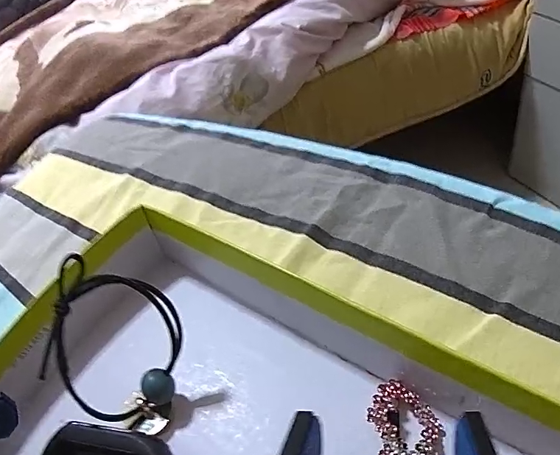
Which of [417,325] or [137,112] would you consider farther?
[137,112]

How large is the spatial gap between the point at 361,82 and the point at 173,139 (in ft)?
1.507

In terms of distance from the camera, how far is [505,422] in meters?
0.117

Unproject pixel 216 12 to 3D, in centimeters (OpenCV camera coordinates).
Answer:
(-13.3, -39.4, 76.5)

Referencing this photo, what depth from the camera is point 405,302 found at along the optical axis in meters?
0.175

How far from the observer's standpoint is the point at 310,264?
19.9 centimetres

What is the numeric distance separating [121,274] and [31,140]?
0.423 meters

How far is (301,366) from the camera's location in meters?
0.161

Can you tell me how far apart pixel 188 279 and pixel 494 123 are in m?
1.041

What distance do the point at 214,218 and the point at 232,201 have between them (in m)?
0.014

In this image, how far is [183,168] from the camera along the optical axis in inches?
10.90

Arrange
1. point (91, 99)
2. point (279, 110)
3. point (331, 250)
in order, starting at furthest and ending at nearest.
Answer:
point (279, 110), point (91, 99), point (331, 250)

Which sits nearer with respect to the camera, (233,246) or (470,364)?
(470,364)

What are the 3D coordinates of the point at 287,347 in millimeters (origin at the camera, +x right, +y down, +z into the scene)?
(2, 45, 168)

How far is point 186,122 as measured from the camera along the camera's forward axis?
0.325 m

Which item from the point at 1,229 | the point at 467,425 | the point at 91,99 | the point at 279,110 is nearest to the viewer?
the point at 467,425

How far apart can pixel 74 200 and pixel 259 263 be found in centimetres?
18.4

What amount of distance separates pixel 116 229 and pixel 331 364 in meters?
0.112

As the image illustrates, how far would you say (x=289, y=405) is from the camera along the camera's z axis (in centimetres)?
15.0

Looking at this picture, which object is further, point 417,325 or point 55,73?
point 55,73

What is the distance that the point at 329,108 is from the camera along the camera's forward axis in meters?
0.683

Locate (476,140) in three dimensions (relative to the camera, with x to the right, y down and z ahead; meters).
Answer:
(0.473, -0.232, 1.044)

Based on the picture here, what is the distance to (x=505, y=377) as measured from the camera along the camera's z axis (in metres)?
0.110
